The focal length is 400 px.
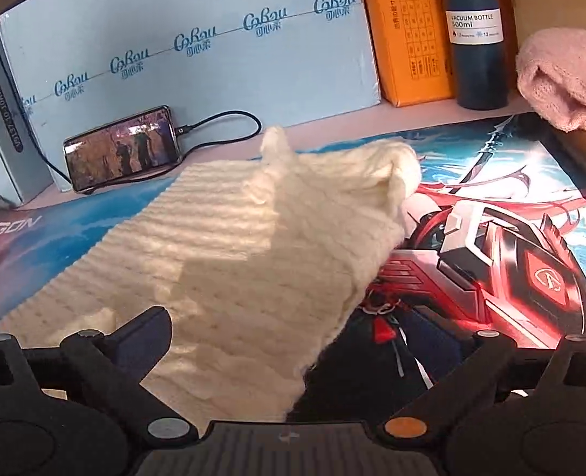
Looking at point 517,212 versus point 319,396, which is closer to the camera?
point 319,396

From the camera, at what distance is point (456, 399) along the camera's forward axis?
0.207 ft

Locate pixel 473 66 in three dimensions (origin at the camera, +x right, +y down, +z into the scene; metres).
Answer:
(0.205, -0.191, 0.392)

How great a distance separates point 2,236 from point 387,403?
19.65 inches

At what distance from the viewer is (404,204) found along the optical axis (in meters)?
0.276

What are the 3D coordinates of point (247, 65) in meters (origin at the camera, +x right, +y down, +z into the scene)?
(-0.054, -0.206, 0.449)

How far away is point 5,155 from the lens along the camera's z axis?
1.550ft

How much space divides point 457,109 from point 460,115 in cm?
2.2

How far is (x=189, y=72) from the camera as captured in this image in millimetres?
444

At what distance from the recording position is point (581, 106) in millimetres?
242

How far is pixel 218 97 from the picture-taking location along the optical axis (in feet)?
1.523

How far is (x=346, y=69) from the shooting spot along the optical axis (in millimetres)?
468

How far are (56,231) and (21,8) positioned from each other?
0.979 ft

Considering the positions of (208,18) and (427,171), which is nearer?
(427,171)

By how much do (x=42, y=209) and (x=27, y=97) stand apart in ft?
0.505

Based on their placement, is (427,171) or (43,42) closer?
(427,171)

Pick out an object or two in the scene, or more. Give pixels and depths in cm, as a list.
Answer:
- vacuum bottle [472,17]: 35.7 cm

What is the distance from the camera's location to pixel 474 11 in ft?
1.159
